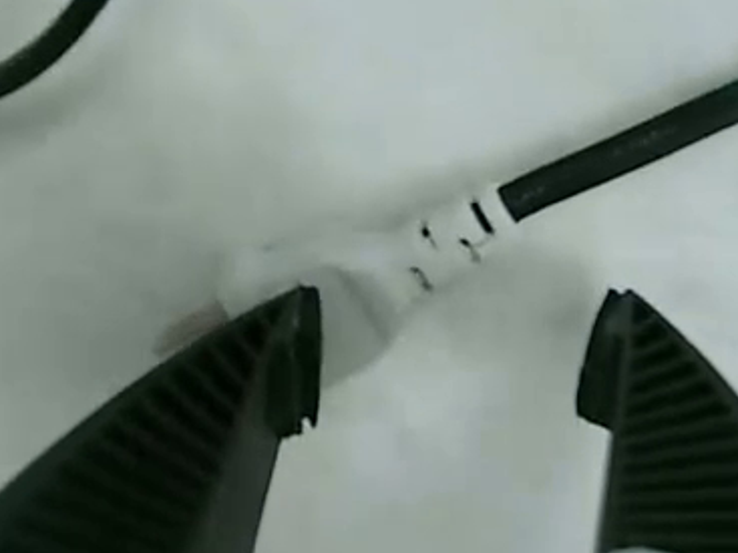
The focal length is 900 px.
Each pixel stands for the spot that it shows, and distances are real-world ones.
The straight-line distance between point (688, 33) and point (236, 155) is 3 inches.
From point (658, 457) to point (69, 216) it is 4 inches.
The estimated depth of the white two-prong plug located at (348, 286) from the camera is 6 inches.
In camera coordinates, point (145, 547) has a depth of 3 inches.
Straight-line distance, point (656, 181) to the white two-prong plug located at (348, 286): 2 inches.
From the look of it, point (656, 181) is 5 inches from the camera.
